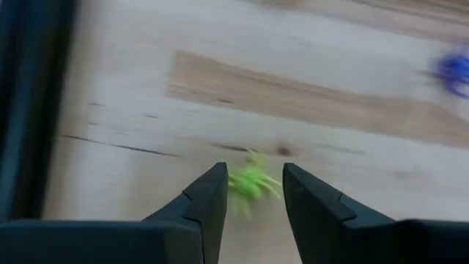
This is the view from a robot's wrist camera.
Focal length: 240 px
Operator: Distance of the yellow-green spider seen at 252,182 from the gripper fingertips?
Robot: 1.7 cm
